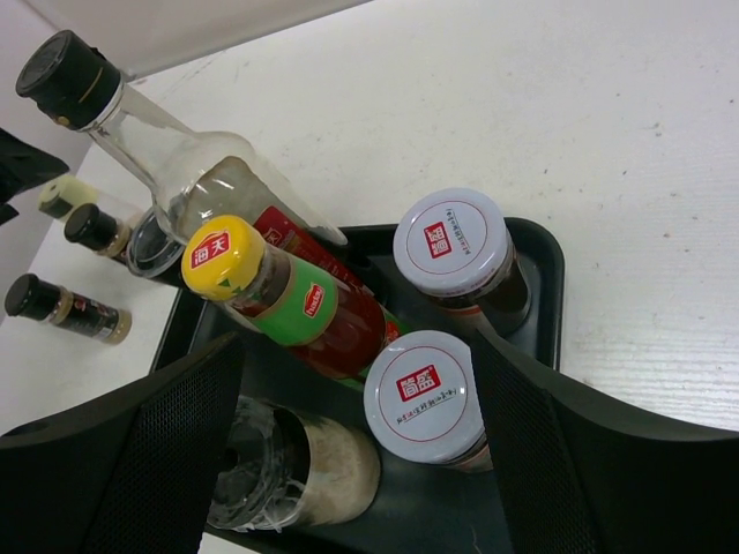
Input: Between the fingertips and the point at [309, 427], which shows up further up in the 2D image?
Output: In the 2D image, the fingertips appear further up.
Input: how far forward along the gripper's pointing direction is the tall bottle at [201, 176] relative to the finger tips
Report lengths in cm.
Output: Still 9.0 cm.
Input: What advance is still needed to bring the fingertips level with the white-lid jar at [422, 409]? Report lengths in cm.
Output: 0.8 cm or so.
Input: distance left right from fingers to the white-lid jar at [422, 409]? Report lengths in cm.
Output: Around 2.8 cm to the right.
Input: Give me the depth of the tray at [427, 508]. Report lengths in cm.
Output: It's roughly 27.8 cm from the lens.
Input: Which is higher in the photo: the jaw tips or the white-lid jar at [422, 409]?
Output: In the photo, the jaw tips appear higher than the white-lid jar at [422, 409].
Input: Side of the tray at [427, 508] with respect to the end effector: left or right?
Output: Right, I think.
